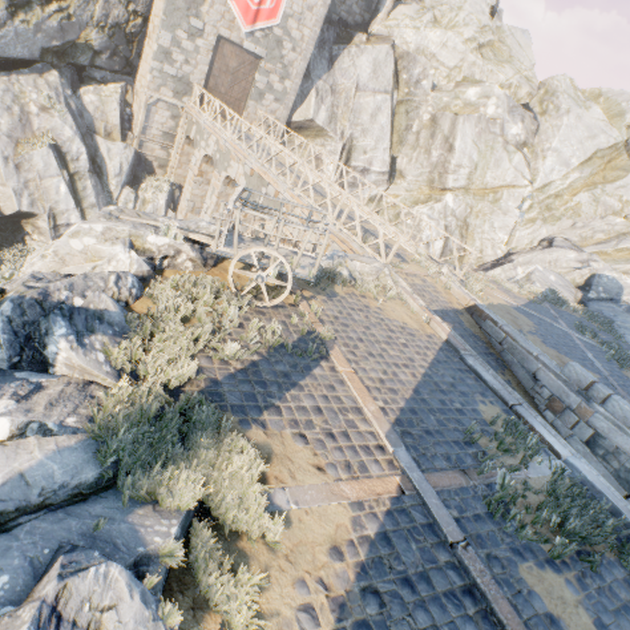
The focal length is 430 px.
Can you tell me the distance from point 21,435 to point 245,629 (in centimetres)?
255

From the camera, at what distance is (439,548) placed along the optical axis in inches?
201

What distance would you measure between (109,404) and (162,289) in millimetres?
3031

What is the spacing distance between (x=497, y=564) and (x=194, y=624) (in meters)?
3.78

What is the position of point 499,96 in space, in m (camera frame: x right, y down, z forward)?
(12.95, -15.38, 30.11)

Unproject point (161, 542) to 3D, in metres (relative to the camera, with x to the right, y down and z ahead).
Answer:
(-1.26, 1.86, 3.46)

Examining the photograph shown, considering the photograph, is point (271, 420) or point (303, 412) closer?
point (271, 420)

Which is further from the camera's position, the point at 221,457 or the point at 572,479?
the point at 572,479

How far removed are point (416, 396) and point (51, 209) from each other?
21.3m

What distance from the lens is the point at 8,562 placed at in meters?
2.94

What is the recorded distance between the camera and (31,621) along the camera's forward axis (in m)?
2.49

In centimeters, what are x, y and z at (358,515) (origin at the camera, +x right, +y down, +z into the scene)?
(51, 236, 501)

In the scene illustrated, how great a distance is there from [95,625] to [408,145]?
110ft

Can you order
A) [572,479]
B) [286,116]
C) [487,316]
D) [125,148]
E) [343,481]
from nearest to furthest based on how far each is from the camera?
[343,481]
[572,479]
[487,316]
[125,148]
[286,116]

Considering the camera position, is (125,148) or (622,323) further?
(125,148)

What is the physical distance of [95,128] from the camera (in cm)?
2281

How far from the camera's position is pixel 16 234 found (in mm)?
20818

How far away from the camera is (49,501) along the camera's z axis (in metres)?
3.51

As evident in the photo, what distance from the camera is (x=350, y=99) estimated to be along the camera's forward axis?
98.1ft

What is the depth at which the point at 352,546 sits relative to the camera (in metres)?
4.62

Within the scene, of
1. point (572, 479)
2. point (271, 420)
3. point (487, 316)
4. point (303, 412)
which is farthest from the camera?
point (487, 316)

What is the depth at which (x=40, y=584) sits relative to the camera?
2.77 meters

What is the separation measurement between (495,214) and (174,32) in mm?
22516
